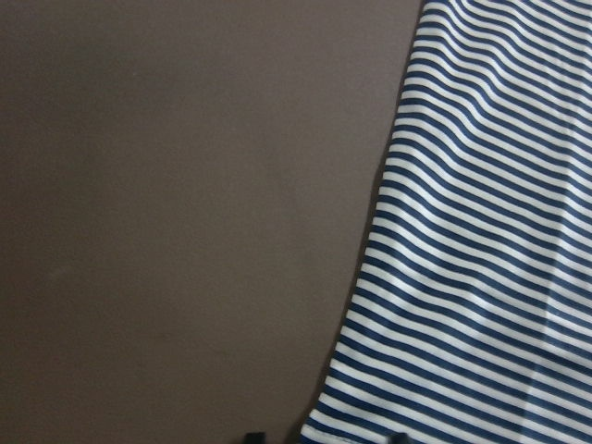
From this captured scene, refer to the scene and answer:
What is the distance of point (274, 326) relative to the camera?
0.522 feet

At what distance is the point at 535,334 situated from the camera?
0.170 m

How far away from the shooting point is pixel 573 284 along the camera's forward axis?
6.95 inches

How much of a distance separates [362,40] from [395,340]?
125mm

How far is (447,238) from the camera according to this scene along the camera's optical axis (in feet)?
0.566

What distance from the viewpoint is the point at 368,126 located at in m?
0.177

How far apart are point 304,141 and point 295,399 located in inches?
3.85

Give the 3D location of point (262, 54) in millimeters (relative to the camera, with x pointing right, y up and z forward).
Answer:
(-14, 70, 176)

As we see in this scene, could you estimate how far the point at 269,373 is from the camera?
15.6 cm

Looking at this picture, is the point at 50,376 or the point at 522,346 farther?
the point at 522,346

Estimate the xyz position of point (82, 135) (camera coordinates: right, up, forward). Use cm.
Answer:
(-8.0, 3.3, 16.0)

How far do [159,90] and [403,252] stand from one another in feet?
0.373

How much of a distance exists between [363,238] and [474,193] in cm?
5.1

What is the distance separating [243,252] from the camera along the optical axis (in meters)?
0.162

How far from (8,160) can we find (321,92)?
0.120m

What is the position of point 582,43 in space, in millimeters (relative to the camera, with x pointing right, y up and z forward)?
(133, 84, 199)

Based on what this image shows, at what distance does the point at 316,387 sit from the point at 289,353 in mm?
16

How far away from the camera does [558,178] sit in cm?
18.4

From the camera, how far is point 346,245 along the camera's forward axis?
0.168m

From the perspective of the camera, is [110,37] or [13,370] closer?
[13,370]

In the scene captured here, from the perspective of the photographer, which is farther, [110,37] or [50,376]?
[110,37]
